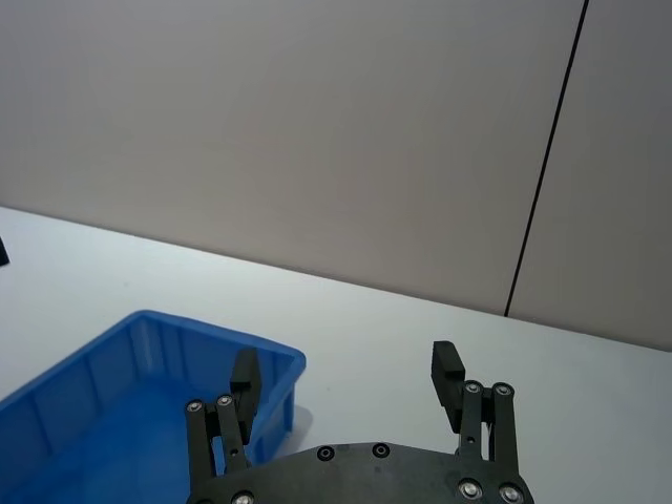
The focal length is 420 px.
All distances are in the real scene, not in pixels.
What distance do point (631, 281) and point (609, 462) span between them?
0.804ft

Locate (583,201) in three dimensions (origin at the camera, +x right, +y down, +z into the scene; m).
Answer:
(0.292, -0.060, 0.480)

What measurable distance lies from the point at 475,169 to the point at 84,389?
46.6 cm

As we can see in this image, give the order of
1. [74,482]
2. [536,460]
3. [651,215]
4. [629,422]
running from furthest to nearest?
[651,215], [629,422], [536,460], [74,482]

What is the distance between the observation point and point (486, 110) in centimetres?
47.4

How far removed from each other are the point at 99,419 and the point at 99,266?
324 mm

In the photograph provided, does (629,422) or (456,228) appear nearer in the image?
(629,422)

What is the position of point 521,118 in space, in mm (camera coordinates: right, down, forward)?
(212, -153, 465)

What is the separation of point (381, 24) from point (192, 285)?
0.412 m

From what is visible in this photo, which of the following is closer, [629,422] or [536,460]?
[536,460]

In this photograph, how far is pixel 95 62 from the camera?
615mm

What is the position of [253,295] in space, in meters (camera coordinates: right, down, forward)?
(-0.109, 0.058, 0.563)

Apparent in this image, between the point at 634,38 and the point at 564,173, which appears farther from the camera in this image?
the point at 564,173

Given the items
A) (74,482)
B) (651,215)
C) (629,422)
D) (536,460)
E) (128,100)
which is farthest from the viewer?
(128,100)

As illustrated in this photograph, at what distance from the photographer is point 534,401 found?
0.409m

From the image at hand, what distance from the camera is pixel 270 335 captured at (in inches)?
19.18

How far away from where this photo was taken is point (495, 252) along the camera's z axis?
0.542 metres

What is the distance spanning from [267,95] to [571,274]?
0.459 meters

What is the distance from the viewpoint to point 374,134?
20.79 inches

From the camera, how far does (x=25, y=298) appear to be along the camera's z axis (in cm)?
52.9

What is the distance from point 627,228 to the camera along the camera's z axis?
1.562 ft

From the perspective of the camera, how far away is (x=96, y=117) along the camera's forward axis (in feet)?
2.154

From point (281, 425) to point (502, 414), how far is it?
0.820ft
